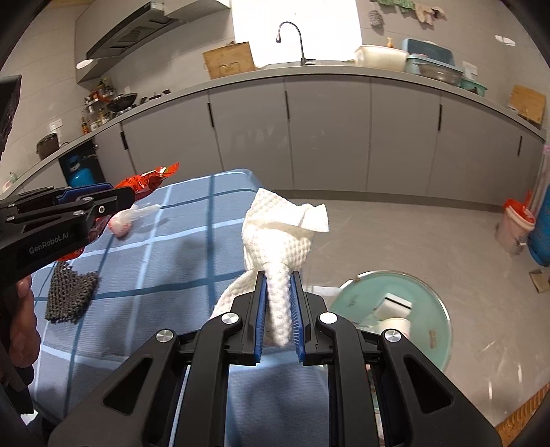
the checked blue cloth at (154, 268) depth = 25.1 centimetres
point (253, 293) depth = 9.7 centimetres
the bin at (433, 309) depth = 25.4 centimetres
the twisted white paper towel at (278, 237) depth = 12.6 centimetres
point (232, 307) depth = 8.8 centimetres
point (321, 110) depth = 91.6 centimetres
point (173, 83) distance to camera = 138.7 centimetres
